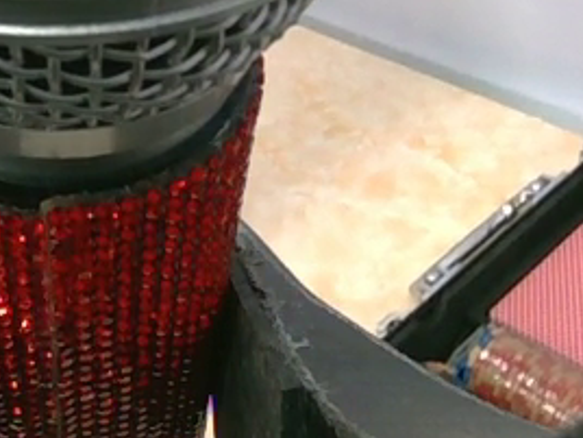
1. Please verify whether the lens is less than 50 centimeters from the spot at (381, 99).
nope
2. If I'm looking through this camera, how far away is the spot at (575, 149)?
66.1 centimeters
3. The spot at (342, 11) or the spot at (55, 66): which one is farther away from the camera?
the spot at (342, 11)
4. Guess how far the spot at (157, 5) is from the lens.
6.1 centimeters
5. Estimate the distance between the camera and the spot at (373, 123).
71.8 centimeters
